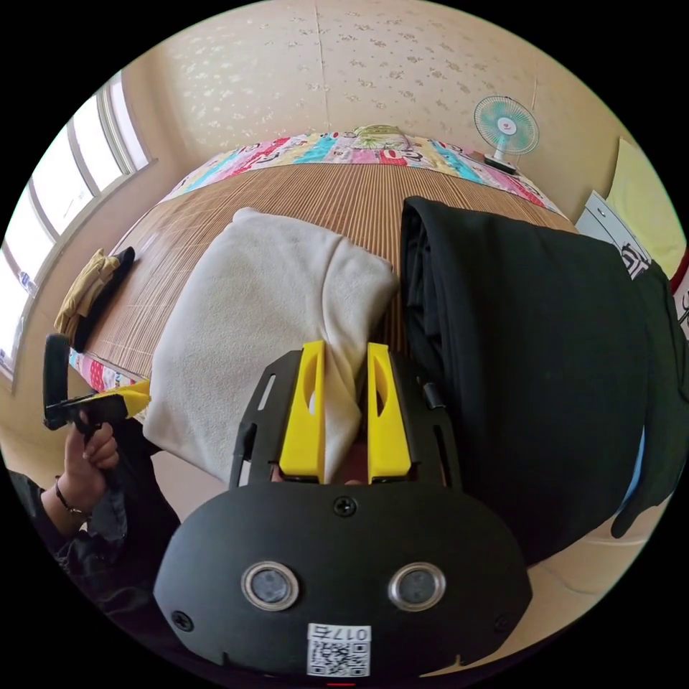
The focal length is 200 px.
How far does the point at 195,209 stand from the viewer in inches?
17.17

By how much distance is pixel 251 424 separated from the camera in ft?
0.239

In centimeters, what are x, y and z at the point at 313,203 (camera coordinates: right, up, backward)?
(-6.4, 32.8, -37.0)

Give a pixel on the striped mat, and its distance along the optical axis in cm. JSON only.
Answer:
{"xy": [337, 193], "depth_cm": 38.4}

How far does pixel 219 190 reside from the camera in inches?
18.76

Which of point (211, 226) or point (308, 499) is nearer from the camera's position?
point (308, 499)

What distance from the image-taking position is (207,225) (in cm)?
36.9

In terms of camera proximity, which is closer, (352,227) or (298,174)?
(352,227)

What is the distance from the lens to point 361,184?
1.329 feet

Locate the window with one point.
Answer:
(64, 208)

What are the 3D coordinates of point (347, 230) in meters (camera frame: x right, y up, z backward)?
(0.008, 0.215, -0.317)

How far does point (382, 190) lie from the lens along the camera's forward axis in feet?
1.264

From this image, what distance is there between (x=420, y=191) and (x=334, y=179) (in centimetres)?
23.1

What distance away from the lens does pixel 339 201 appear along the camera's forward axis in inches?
14.37

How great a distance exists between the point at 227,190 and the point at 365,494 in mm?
800

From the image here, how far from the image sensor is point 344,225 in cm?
32.3

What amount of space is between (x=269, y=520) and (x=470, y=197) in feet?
2.279

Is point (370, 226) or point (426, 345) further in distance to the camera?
point (370, 226)

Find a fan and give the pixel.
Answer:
[506, 128]

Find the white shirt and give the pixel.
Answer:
[265,309]

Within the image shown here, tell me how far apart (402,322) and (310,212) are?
0.316 meters

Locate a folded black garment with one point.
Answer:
(531, 344)
